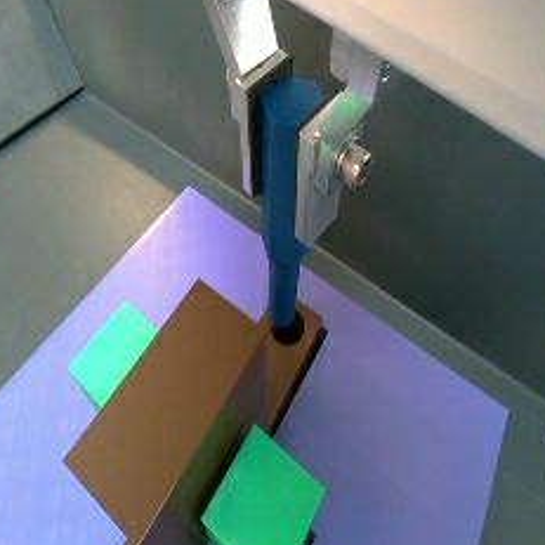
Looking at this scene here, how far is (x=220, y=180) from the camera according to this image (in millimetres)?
353

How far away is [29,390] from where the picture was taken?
193 mm

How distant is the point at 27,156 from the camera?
0.37m

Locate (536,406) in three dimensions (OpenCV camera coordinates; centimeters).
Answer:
(18.3, 7.0, 25.5)

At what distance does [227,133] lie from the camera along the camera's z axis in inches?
12.84

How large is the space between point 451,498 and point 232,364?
0.419 ft

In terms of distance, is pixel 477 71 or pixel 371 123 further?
pixel 371 123

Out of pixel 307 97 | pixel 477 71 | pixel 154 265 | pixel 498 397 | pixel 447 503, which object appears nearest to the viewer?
pixel 477 71

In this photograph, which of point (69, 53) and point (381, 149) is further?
point (69, 53)

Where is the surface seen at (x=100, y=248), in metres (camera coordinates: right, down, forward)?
(-0.147, -0.015, 0.311)

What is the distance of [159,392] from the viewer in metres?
0.11

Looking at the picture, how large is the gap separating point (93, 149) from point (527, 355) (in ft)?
1.32

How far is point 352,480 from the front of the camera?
17.8 centimetres

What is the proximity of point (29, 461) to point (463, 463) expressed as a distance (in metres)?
0.21

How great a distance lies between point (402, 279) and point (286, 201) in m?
0.18

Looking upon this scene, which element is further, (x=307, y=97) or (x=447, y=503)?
(x=447, y=503)

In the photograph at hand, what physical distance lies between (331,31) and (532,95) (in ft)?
0.71

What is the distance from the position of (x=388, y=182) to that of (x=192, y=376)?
7.90 inches

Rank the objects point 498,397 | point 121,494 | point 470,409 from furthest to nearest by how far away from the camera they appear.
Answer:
point 498,397
point 470,409
point 121,494

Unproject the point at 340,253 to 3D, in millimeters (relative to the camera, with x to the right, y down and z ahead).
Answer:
(57, -12, 308)

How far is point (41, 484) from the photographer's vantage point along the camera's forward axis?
6.77 inches

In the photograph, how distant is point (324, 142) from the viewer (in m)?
0.11

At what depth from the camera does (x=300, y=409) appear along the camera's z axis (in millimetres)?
193
